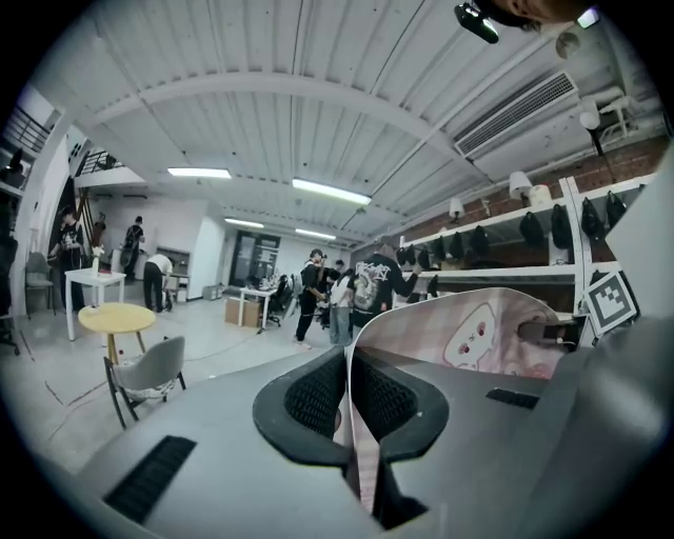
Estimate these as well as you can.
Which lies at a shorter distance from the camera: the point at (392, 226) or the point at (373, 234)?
The point at (392, 226).

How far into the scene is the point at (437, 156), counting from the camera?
155 cm.

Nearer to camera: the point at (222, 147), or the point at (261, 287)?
The point at (222, 147).

